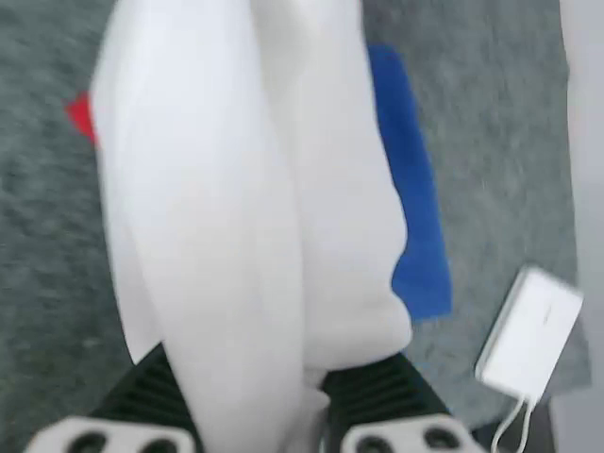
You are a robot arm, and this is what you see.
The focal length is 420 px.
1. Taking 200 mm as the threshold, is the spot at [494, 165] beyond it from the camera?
yep
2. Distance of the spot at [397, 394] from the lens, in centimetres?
approx. 8.7 cm
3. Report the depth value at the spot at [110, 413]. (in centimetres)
approx. 7.8 cm
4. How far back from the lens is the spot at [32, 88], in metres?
approx. 0.245 m
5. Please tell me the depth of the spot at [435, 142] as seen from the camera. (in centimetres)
approx. 33.9 cm
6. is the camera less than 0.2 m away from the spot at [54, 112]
nope
